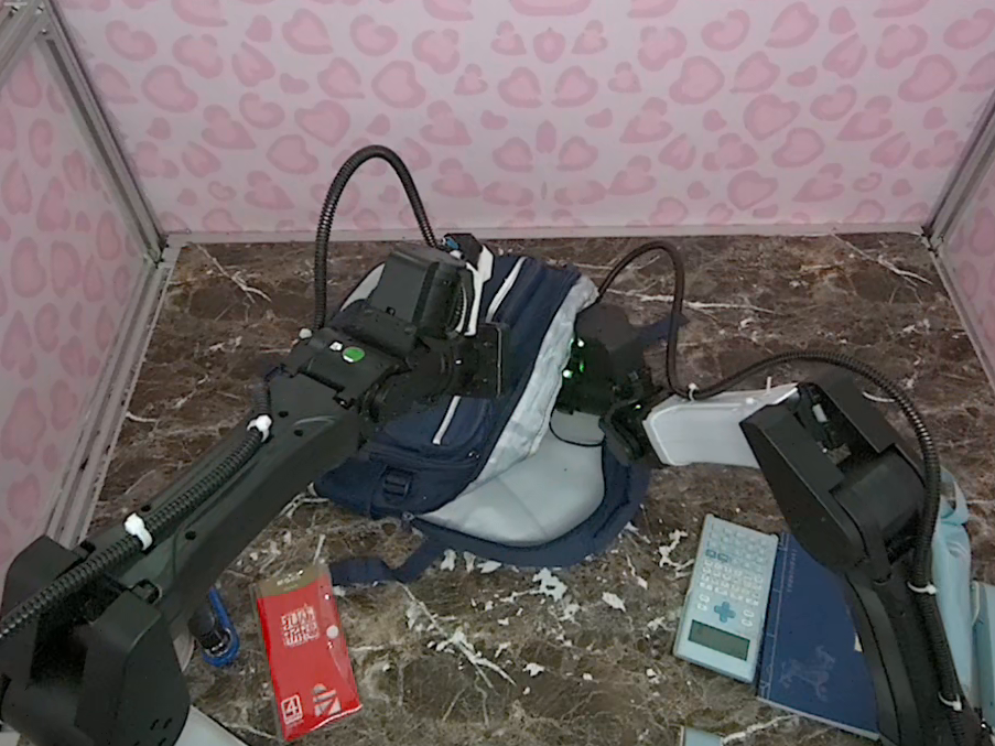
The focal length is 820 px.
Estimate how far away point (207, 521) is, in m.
0.47
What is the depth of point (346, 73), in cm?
106.4
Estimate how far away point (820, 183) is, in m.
1.21
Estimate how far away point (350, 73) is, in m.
1.06
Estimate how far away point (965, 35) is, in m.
1.03
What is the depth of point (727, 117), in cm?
112.2
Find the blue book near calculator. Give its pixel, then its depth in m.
(813, 660), 0.834 m
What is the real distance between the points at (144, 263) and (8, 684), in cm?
90.0
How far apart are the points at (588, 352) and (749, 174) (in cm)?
50.8
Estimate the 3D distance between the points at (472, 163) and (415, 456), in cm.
47.7
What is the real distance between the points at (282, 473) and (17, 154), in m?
0.67
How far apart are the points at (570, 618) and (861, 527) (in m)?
0.39
